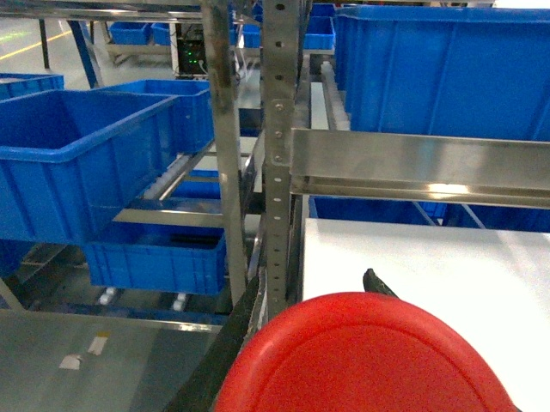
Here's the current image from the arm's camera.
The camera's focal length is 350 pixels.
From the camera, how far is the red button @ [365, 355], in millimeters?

The camera is 74 millimeters from the red button @ [365, 355].

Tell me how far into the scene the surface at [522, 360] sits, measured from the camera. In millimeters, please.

I'd estimate 415 millimeters.

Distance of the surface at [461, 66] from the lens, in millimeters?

The camera is 435 millimeters from the surface at [461, 66].

